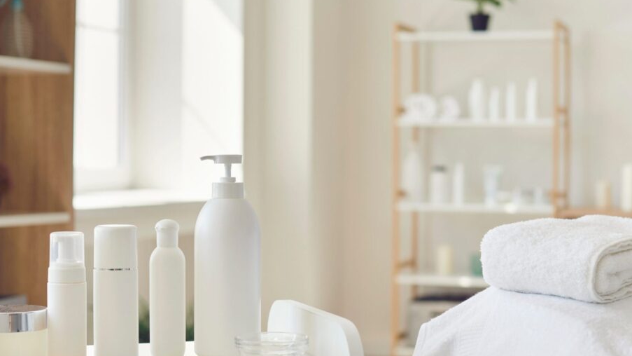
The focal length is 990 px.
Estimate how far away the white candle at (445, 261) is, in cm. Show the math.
Edge pixels: (444, 244), (444, 275)
True span ≈ 14.1 cm
Span in the image = 275 - 244 = 31 px
Depth = focal length × true span / span in the image = 990 × 14.1 / 31 = 450.3 cm
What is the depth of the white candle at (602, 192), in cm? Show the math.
Edge pixels: (603, 179), (603, 209)
True span ≈ 12.7 cm
Span in the image = 209 - 179 = 30 px
Depth = focal length × true span / span in the image = 990 × 12.7 / 30 = 419.1 cm
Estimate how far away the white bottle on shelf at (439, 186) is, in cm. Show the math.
Edge pixels: (439, 164), (439, 204)
True span ≈ 17.1 cm
Span in the image = 204 - 164 = 40 px
Depth = focal length × true span / span in the image = 990 × 17.1 / 40 = 423.2 cm
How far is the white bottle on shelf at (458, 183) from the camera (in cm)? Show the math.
Edge pixels: (458, 162), (458, 205)
True span ≈ 18.6 cm
Span in the image = 205 - 162 = 43 px
Depth = focal length × true span / span in the image = 990 × 18.6 / 43 = 428.2 cm
